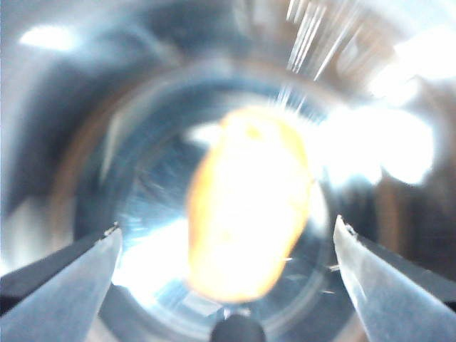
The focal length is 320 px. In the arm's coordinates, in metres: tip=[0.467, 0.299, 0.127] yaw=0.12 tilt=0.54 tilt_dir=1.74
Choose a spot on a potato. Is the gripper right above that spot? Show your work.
Potato: pixel (246, 206)
Spot straight below the gripper: (233, 231)
Error right in the image ≈ 0.005 m
Error up in the image ≈ 0.010 m
Image right, in the arm's axes = (cos(yaw), sin(yaw)) = (cos(0.12), sin(0.12)) = (0.993, 0.120)
Image up, in the arm's axes = (-sin(yaw), cos(yaw)) = (-0.120, 0.993)
Move = error right · image right + error up · image up = 0.005 · (0.993, 0.120) + 0.010 · (-0.120, 0.993) = (0.004, 0.011) m
Goal = tip + move = (0.467, 0.299) + (0.004, 0.011) = (0.471, 0.310) m
Length of the move = √(0.004² + 0.011²) = 0.012 m
Lined up (within 0.02 m)? 0.012 < 0.02, so yes
